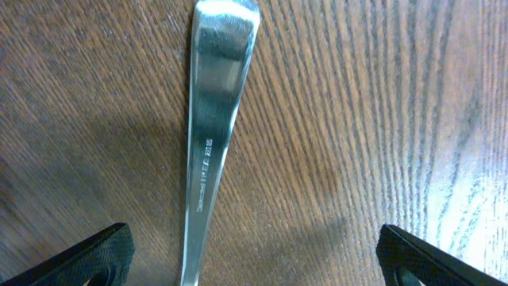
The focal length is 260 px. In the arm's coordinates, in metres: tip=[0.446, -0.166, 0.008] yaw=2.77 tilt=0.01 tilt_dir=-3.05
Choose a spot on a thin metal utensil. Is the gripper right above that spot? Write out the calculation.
Thin metal utensil: at (226, 19)
Spot straight below the gripper: (251, 210)
Gap right in the picture ≈ -0.008 m
Gap up in the picture ≈ 0.073 m
Picture right, in the arm's axes = (cos(yaw), sin(yaw)) = (cos(2.77), sin(2.77)) = (-0.932, 0.363)
Picture up, in the arm's axes = (-sin(yaw), cos(yaw)) = (-0.363, -0.932)
Move = gap right × picture right + gap up × picture up = -0.008 × (-0.932, 0.363) + 0.073 × (-0.363, -0.932) = (-0.019, -0.071) m
New position = tip + move = (0.446, -0.166) + (-0.019, -0.071) = (0.427, -0.237) m
Length of the move = √((-0.019)² + (-0.071)²) = 0.073 m
Lined up (within 0.02 m)? 0.073 ≥ 0.02, so no
